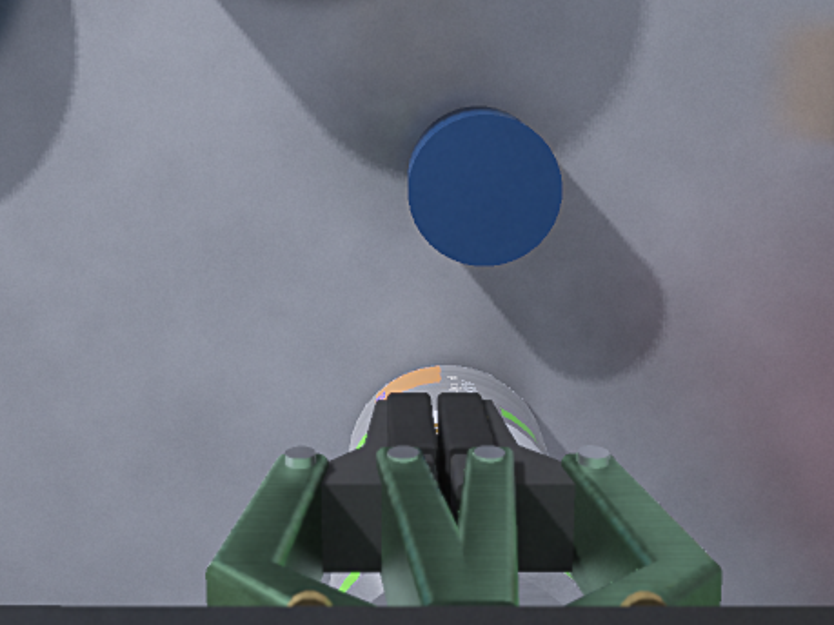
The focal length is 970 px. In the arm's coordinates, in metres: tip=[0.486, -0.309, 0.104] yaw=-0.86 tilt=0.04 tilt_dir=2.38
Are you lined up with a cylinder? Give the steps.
Cylinder: at (484, 186)
Spot straight below the gripper: (422, 249)
Offset right in the image ≈ 0.017 m
Offset up in the image ≈ 0.026 m
Image right, in the arm's axes = (cos(yaw), sin(yaw)) = (cos(-0.86), sin(-0.86)) = (0.652, -0.758)
Image up, in the arm's axes = (-sin(yaw), cos(yaw)) = (0.758, 0.652)
Move = offset right * image right + offset up * image up = 0.017 * (0.652, -0.758) + 0.026 * (0.758, 0.652) = (0.031, 0.004) m
Target = tip + move = (0.486, -0.309) + (0.031, 0.004) = (0.517, -0.305) m
Length of the move = sqrt(0.031^2 + 0.004^2) = 0.031 m
Lined up (within 0.02 m)? 0.031 >= 0.02, so no
